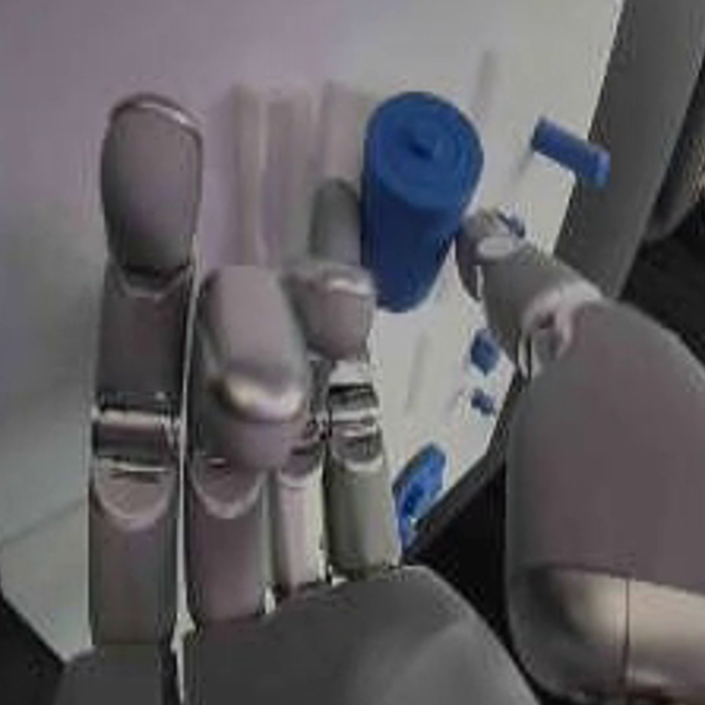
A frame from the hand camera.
Query: How far into the scene is the small blue pin at pixel (570, 153), counting from the camera?
Result: 19.0 centimeters.
Query: How far into the scene is the surface at (36, 289), counting from the camera?
Result: 9.7 centimeters.
Query: How far into the scene is the surface at (422, 412), counting from the camera?
Result: 28.3 centimeters.
Query: How far into the scene is the surface at (330, 128), counting from the camera?
Result: 13.3 centimeters.
Query: How far into the scene is the surface at (595, 210), counting from the camera?
Result: 35.6 centimeters.
Query: How far into the scene is the surface at (501, 197), counting from the camera?
Result: 21.5 centimeters.
Query: Depth to the surface at (491, 434), please.
Result: 42.9 centimeters.
